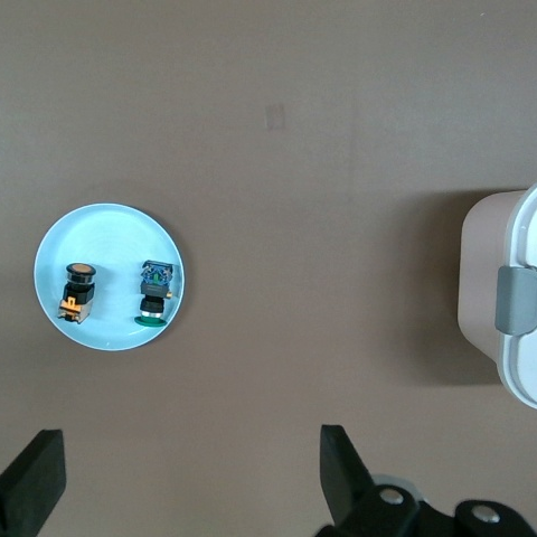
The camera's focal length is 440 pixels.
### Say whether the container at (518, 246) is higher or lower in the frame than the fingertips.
higher

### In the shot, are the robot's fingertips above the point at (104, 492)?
yes

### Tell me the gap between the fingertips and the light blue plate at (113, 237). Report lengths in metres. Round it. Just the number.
0.41

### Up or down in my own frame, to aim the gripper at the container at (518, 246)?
up

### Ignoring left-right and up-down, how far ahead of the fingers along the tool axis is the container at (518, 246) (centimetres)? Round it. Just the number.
24

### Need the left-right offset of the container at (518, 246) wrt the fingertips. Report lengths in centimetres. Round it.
right: 28

